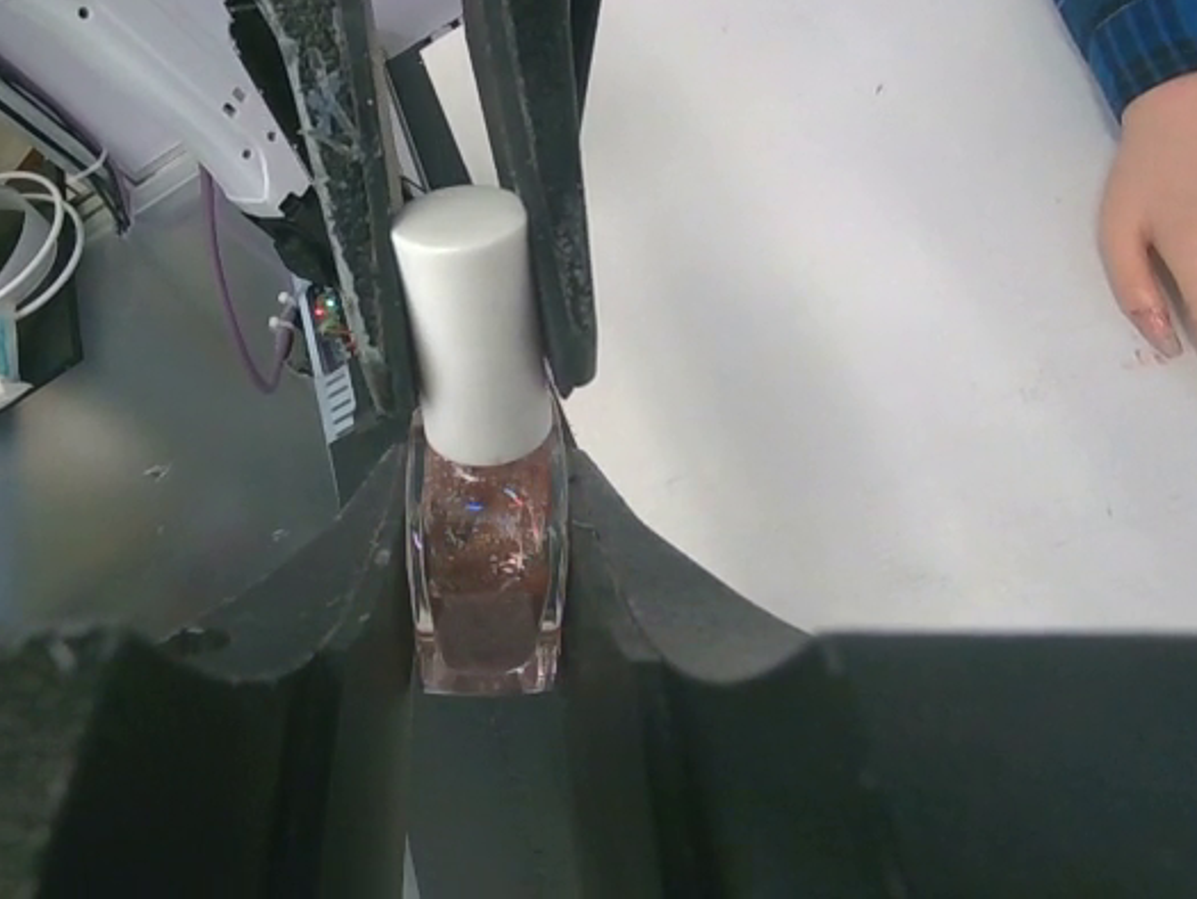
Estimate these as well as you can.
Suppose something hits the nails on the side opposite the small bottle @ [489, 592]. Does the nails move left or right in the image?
left
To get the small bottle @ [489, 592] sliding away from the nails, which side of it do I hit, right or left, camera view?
right
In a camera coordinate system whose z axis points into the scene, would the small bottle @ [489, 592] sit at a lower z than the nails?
yes
